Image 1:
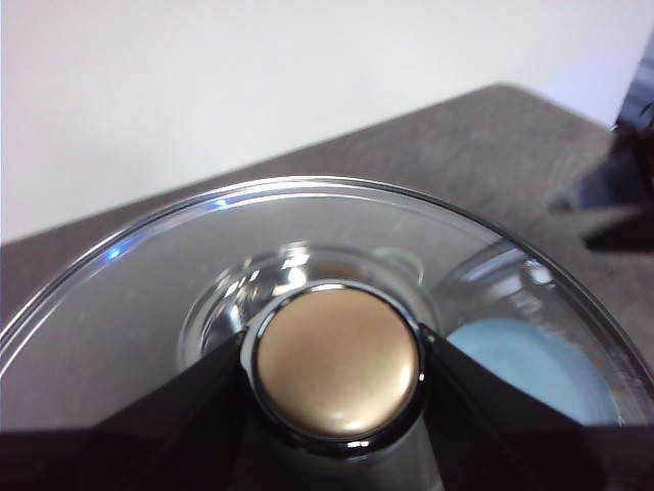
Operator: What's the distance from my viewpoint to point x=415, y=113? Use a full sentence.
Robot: Looking through the camera, point x=415, y=113 is about 1.012 m away.
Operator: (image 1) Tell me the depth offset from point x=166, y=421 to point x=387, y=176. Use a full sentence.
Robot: Relative to point x=166, y=421, point x=387, y=176 is further back by 0.756 m.
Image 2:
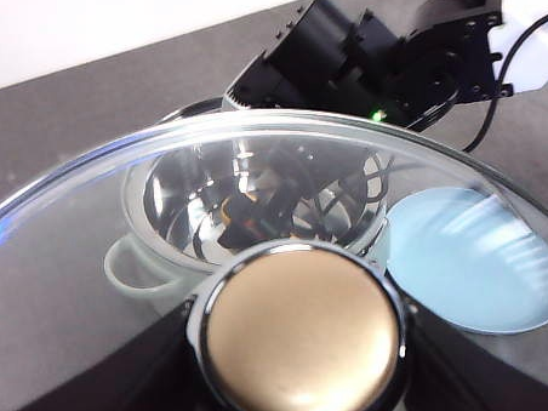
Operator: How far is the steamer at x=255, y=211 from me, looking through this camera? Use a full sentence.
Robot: The distance from the camera to the steamer at x=255, y=211 is 0.195 m.
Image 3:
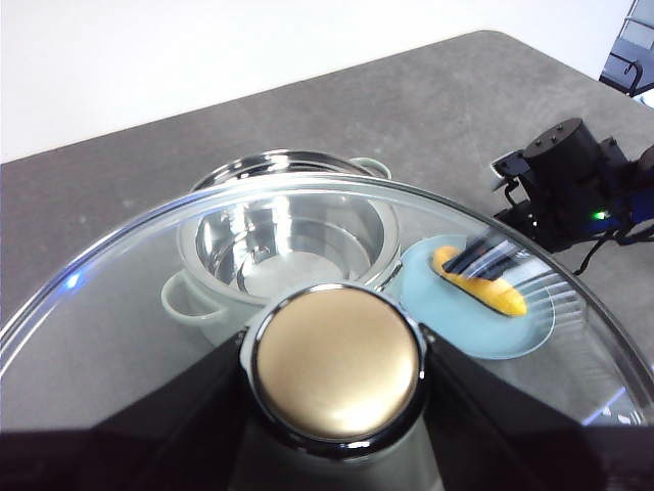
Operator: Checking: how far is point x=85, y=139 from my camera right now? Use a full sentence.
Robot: Point x=85, y=139 is at a depth of 0.816 m.
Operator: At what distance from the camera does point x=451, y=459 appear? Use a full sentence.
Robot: Along the camera's viewing axis, point x=451, y=459 is 0.099 m out.
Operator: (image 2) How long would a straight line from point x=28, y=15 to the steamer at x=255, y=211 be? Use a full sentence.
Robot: The estimated distance from the steamer at x=255, y=211 to point x=28, y=15 is 0.739 m.
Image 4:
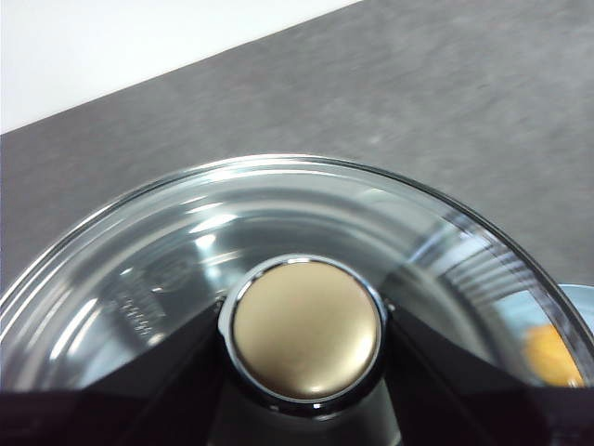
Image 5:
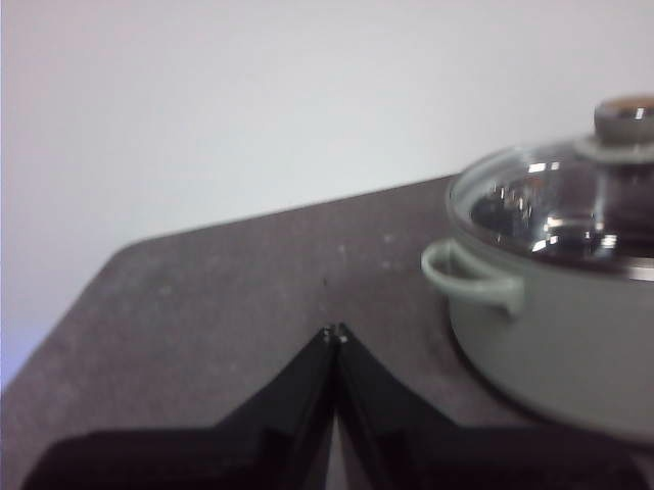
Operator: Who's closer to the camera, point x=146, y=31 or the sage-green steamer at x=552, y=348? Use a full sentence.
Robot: Between point x=146, y=31 and the sage-green steamer at x=552, y=348, the one more in the foreground is the sage-green steamer at x=552, y=348.
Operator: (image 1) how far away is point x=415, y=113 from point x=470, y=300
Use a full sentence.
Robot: The straight-line distance between point x=470, y=300 and point x=415, y=113 is 0.906 m.
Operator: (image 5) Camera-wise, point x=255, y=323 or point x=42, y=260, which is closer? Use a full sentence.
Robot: Checking point x=255, y=323 against point x=42, y=260, the one with less depth is point x=255, y=323.
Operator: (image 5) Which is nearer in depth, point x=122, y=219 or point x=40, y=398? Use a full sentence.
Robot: Depth-wise, of point x=122, y=219 and point x=40, y=398, the nearer is point x=40, y=398.
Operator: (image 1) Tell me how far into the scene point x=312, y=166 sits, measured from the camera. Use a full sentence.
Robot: Seen from the camera, point x=312, y=166 lies at a depth of 0.863 m.
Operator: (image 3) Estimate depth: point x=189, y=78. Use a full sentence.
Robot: Point x=189, y=78 has a depth from the camera of 0.848 m.
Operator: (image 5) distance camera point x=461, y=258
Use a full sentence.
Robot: The camera sees point x=461, y=258 at a depth of 0.312 m.
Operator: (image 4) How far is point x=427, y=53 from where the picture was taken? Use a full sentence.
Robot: The z-distance from the camera to point x=427, y=53 is 0.603 m.
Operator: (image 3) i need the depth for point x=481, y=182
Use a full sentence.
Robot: The range from the camera to point x=481, y=182 is 0.750 m.
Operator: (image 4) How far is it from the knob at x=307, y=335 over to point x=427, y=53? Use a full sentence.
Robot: A straight line from the knob at x=307, y=335 to point x=427, y=53 would be 0.599 m long.
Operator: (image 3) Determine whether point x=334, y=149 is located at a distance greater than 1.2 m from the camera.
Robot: No
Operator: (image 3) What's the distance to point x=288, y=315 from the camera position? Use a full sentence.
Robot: The image puts point x=288, y=315 at a depth of 0.106 m.
